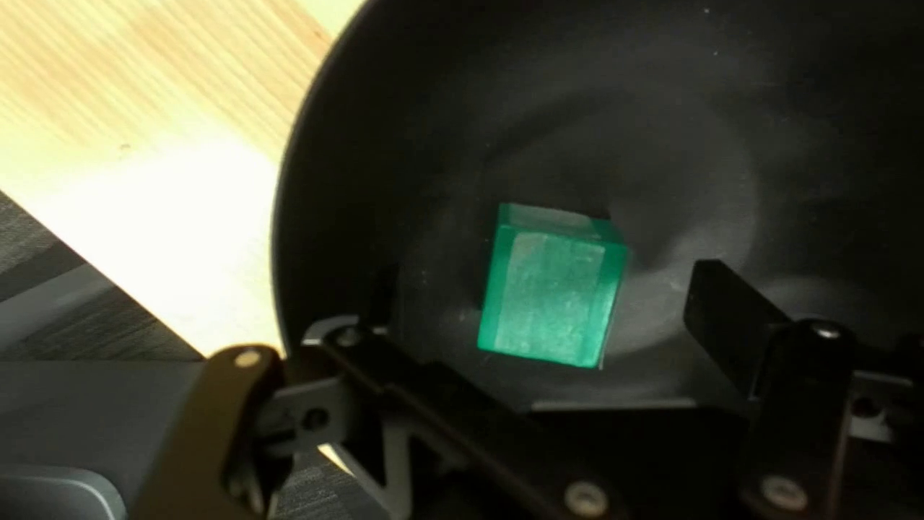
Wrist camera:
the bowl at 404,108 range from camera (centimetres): 15.0
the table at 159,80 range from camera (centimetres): 18.6
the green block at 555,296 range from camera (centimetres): 16.1
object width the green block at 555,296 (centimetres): 3.9
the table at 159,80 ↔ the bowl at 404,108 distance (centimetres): 9.9
